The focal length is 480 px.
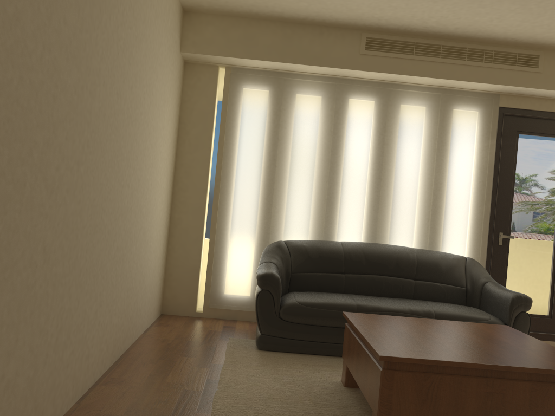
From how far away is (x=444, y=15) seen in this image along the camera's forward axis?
423 cm

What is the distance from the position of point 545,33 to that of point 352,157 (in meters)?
2.08

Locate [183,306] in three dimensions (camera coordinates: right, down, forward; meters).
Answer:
(-0.96, 1.01, 4.92)

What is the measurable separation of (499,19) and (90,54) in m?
3.51

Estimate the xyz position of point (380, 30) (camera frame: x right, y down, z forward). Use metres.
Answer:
(1.00, -1.73, 4.69)

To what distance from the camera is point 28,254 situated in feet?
6.32

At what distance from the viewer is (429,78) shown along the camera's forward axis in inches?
188

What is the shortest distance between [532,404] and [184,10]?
4248mm

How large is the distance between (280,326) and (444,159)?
8.28 ft

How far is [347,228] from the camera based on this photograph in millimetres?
4974

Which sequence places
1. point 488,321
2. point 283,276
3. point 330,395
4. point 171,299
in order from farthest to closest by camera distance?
point 171,299 > point 283,276 > point 488,321 > point 330,395

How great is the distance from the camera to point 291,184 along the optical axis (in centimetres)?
496

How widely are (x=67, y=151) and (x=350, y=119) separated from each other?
334 cm

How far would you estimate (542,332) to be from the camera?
5.06m

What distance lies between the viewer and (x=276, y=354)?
151 inches

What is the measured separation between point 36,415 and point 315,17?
3.88 meters

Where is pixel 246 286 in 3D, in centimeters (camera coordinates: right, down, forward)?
(-31, 80, 493)

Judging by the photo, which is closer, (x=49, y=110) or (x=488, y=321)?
(x=49, y=110)

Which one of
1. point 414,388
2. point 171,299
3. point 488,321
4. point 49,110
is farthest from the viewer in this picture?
point 171,299

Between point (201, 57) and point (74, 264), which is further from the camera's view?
point (201, 57)

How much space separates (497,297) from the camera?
421cm

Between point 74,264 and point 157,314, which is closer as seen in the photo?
point 74,264

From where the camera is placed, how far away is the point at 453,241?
16.5 feet
